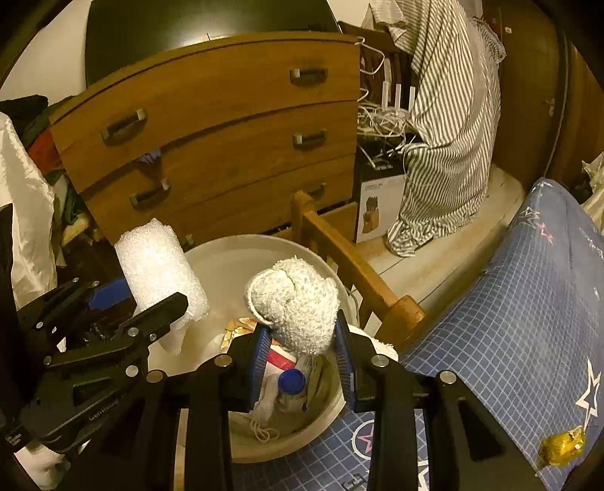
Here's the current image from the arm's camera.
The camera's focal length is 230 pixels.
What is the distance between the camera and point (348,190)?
Roughly 31.3 in.
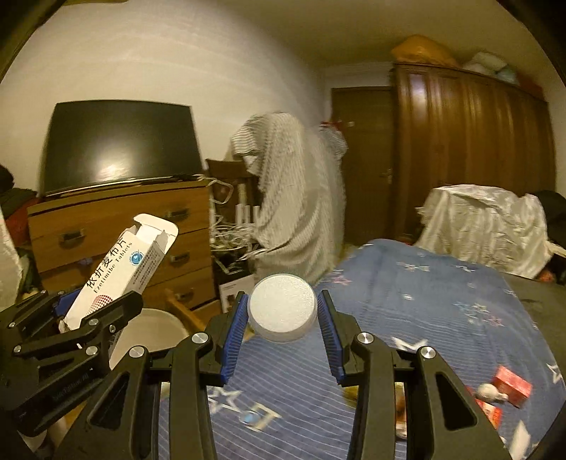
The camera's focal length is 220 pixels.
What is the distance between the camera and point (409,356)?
Roughly 2.6 in.
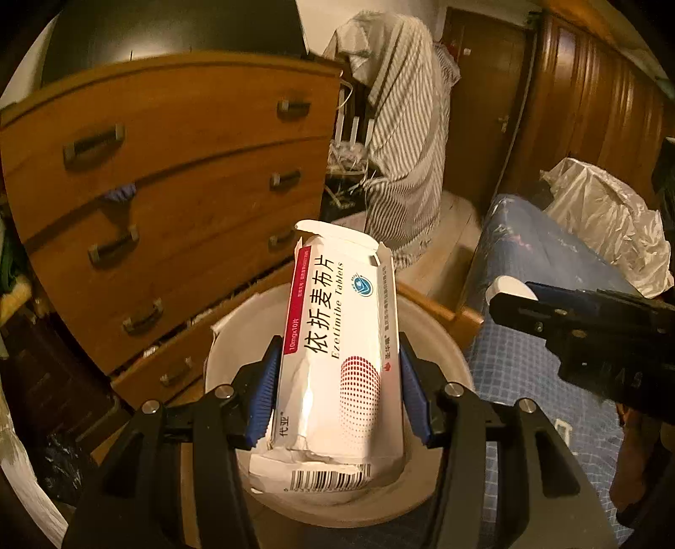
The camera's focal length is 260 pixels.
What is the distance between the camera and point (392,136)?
Roughly 40.9 in.
